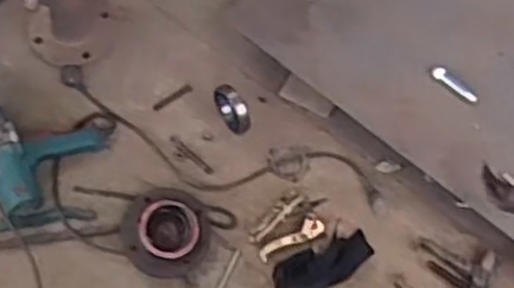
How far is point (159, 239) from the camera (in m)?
1.285
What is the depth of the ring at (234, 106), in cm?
141.5
